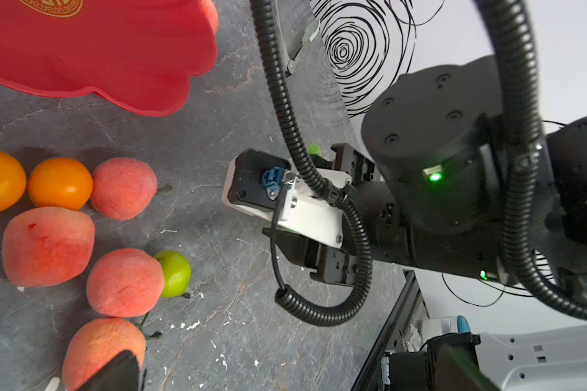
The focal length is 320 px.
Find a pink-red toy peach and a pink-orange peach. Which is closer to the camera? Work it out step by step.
Pink-red toy peach: pixel (125, 177), depth ≈ 21.1 cm
Pink-orange peach: pixel (49, 237), depth ≈ 16.5 cm
Comparison: 16.5 < 21.1
Answer: pink-orange peach
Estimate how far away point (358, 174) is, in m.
0.257
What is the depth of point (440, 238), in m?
0.190
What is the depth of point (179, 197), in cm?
28.4
